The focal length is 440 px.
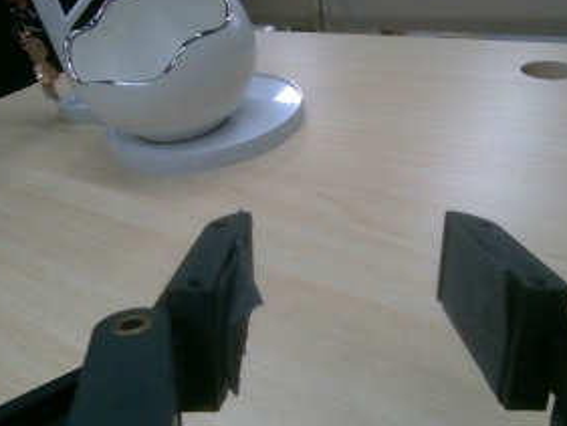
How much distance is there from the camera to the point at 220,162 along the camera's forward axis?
31.9cm

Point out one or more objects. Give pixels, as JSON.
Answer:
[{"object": "bowl", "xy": [158, 73]}]

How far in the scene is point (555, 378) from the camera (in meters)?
0.069

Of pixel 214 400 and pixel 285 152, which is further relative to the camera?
pixel 285 152

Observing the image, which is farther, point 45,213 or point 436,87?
point 436,87

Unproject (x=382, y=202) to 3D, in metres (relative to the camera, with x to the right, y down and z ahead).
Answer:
(0.059, -0.006, 0.260)

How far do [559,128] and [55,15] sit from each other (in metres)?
0.421

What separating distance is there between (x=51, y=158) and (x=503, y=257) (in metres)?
0.380

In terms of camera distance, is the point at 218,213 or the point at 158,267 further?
the point at 218,213

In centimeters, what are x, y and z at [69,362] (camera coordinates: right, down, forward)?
(-9.5, 6.7, 19.9)

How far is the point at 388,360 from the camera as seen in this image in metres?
0.176

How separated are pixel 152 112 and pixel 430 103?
0.220m

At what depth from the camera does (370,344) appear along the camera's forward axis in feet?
0.601

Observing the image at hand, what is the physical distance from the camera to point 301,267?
0.743ft

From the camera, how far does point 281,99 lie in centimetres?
37.3

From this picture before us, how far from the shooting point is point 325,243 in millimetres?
239

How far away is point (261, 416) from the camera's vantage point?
16.5cm

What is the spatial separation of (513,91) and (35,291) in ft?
1.236
